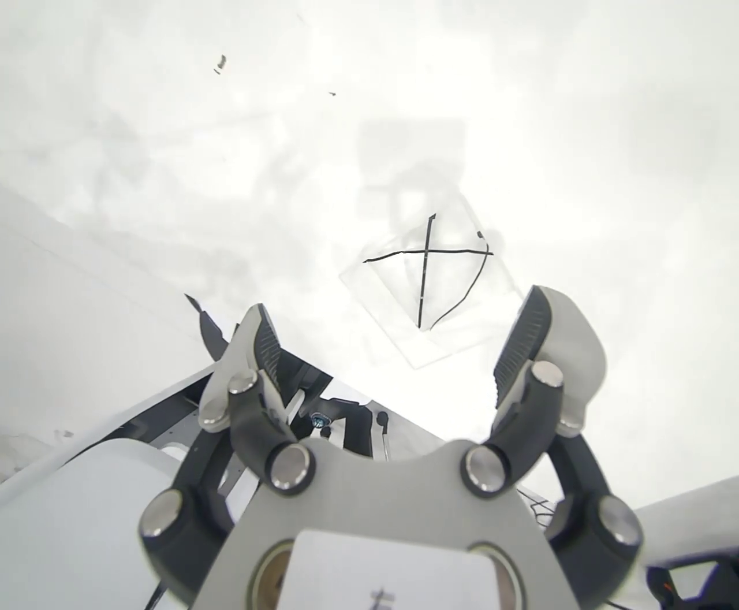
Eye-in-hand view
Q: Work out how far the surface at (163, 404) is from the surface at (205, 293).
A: 13.2 inches
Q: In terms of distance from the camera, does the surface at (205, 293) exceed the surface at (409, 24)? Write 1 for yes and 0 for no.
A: 1
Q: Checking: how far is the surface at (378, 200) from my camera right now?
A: 7.3 inches
